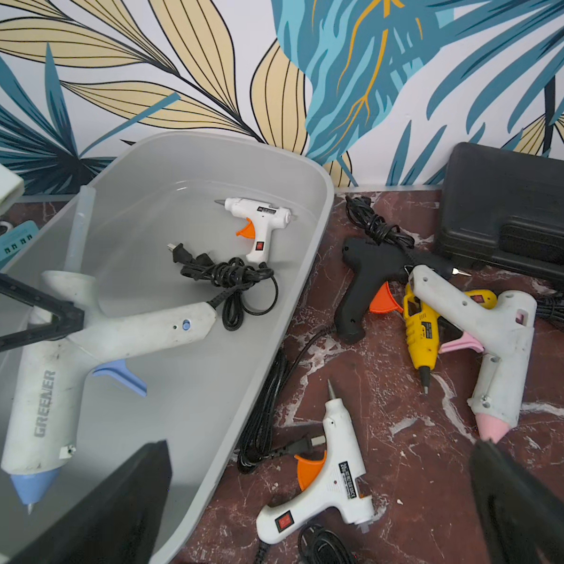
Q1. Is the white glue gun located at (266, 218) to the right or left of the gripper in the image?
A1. left

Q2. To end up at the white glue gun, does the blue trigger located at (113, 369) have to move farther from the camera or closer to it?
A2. farther

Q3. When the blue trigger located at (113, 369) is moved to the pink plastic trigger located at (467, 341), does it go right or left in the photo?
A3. right

